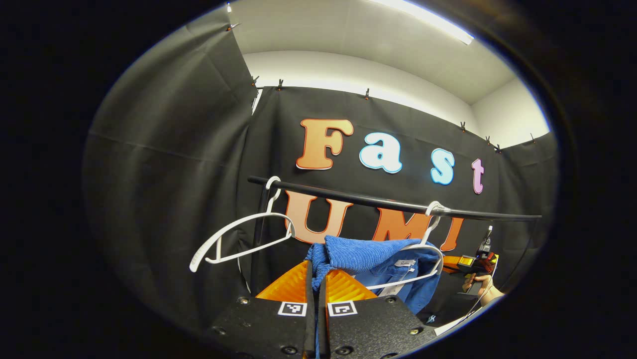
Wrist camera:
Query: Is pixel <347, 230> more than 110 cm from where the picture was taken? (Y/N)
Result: N.
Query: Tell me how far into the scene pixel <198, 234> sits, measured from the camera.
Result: 49.2 cm.
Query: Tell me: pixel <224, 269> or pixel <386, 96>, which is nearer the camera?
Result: Pixel <224, 269>.
